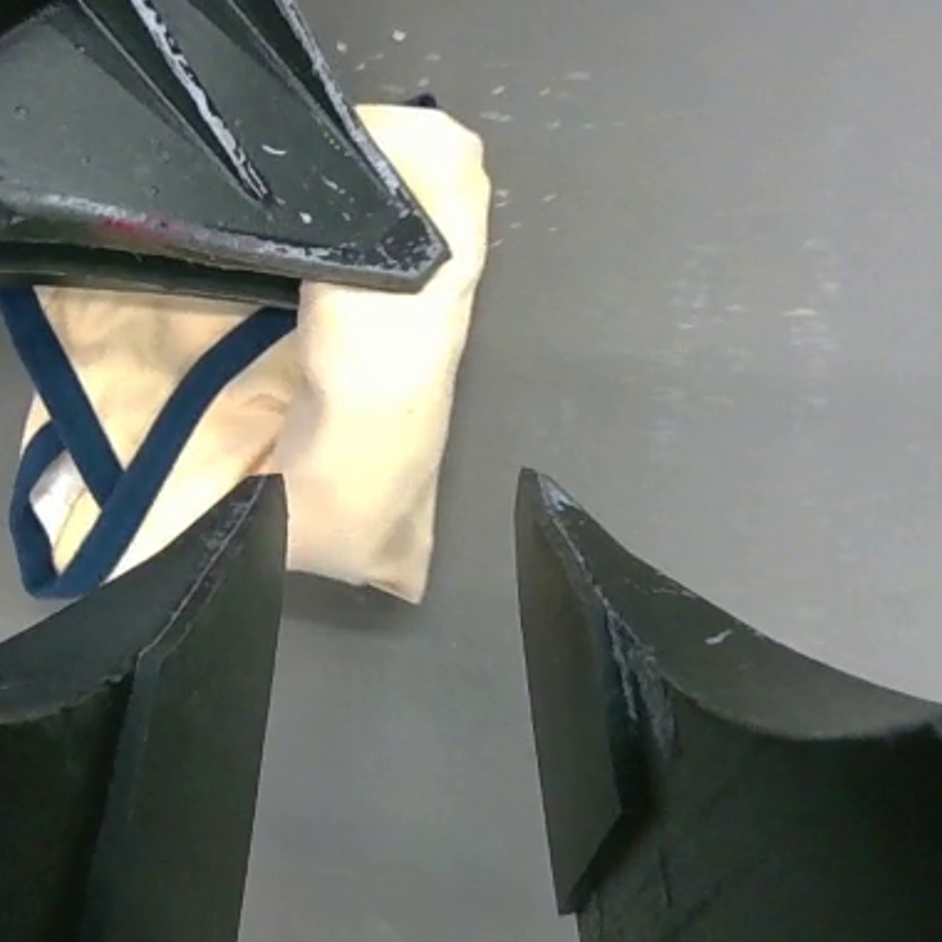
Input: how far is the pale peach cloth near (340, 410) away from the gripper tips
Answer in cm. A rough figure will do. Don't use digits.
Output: Three centimetres.
